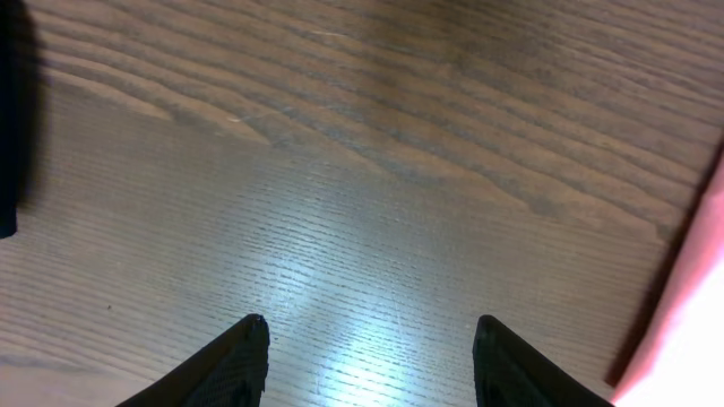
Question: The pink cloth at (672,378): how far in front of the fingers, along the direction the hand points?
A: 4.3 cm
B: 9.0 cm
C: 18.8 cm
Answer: B

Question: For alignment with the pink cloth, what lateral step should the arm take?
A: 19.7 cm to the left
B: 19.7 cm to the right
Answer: B

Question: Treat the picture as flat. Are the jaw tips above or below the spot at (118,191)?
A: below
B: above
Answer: A

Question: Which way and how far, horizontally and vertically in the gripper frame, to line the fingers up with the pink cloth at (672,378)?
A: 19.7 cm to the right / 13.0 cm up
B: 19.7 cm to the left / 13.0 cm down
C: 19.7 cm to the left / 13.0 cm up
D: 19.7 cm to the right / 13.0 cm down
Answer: D

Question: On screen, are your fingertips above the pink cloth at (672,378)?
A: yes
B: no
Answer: A

